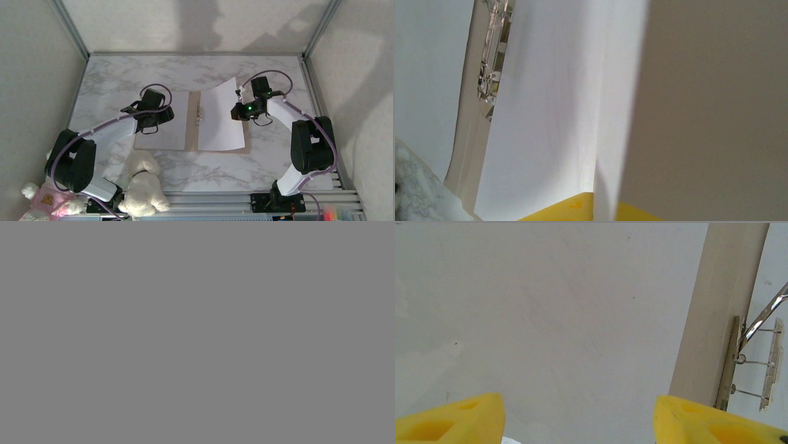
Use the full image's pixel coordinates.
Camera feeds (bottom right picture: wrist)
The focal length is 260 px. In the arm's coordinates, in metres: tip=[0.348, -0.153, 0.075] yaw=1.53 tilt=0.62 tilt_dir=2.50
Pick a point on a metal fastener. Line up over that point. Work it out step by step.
Metal fastener: at (741, 359)
Spot straight below the gripper: (540, 375)
Offset right in the image ≈ 0.164 m
Offset up in the image ≈ 0.004 m
Image right, in the arm's axes = (cos(yaw), sin(yaw)) = (cos(1.53), sin(1.53)) = (0.041, 0.999)
Image up, in the arm's axes = (-sin(yaw), cos(yaw)) = (-0.999, 0.041)
Move = offset right × image right + offset up × image up = 0.164 × (0.041, 0.999) + 0.004 × (-0.999, 0.041) = (0.003, 0.164) m
Goal = tip + move = (0.348, -0.153) + (0.003, 0.164) = (0.351, 0.011) m
Distance to move = √(0.003² + 0.164²) = 0.164 m
Already lined up (within 0.02 m)? 0.164 ≥ 0.02, so no
